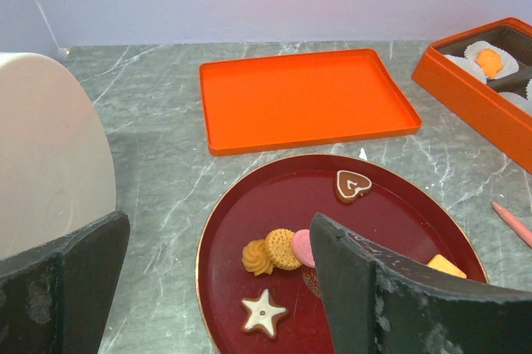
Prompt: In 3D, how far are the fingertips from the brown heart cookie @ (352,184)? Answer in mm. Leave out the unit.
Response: 306

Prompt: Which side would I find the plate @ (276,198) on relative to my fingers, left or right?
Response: right

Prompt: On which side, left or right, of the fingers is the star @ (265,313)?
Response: right

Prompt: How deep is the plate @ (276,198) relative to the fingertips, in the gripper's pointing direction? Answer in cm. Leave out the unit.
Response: 15.9

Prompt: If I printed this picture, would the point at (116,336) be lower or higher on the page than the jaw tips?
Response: lower

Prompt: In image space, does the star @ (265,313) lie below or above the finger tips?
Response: below

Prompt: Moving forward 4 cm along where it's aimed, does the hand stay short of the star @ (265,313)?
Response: nope

